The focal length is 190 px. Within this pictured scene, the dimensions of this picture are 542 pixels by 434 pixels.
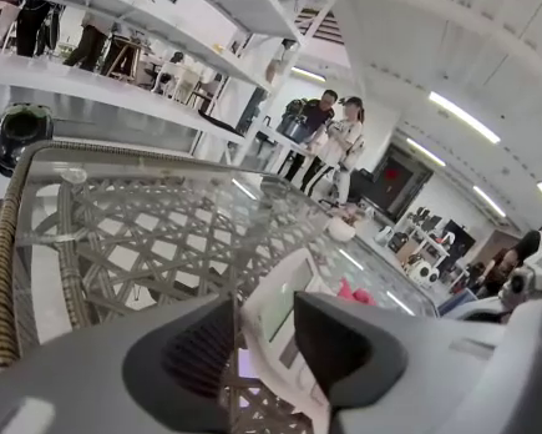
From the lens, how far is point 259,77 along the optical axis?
1013mm

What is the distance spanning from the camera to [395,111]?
3.788 meters

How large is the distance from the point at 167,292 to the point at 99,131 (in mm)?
1558

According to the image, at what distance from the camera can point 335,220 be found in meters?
0.406

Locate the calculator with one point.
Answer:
[279,312]

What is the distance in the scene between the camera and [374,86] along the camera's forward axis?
346.0cm

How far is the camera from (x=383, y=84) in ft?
10.360

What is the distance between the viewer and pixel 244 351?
13.1 cm

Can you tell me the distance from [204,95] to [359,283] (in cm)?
364.3

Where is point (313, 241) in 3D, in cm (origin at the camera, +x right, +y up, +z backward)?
(8.5, -4.9, -37.4)

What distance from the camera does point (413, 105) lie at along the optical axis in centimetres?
317.6

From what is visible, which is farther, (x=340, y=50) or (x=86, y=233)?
(x=340, y=50)

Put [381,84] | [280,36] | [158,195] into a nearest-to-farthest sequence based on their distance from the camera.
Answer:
[158,195] → [280,36] → [381,84]

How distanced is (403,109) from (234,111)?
4.404 meters

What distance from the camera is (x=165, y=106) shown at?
83.7cm

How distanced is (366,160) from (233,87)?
13.212 feet

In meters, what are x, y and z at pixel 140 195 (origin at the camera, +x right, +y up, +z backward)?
(-0.164, 0.026, -0.204)
